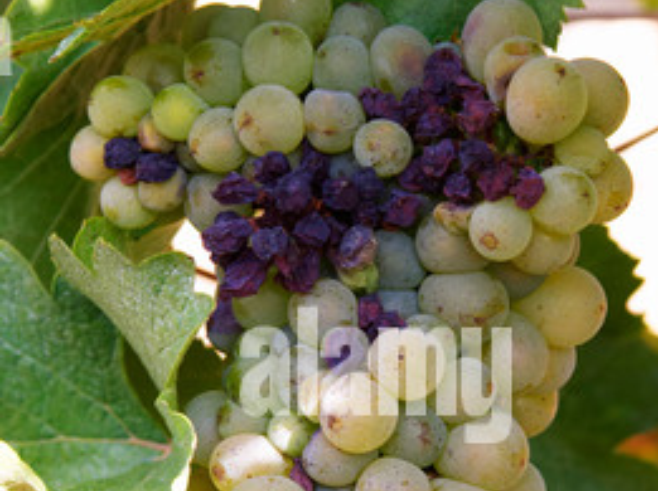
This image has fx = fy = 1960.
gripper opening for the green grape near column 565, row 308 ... 0.016 metres
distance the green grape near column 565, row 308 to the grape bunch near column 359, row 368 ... 0.049 metres
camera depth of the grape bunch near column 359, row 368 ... 0.385 metres
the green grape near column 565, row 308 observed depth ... 0.406 metres
